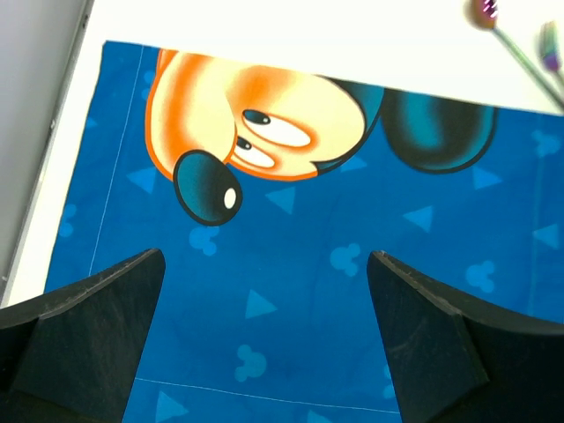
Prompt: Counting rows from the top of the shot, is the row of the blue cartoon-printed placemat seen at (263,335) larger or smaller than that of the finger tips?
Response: The row number is larger for the blue cartoon-printed placemat seen at (263,335).

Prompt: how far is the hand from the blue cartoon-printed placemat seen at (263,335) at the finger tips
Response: The fingertips are 23.6 cm from the blue cartoon-printed placemat seen at (263,335).

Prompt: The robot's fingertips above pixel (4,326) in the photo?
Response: Yes.

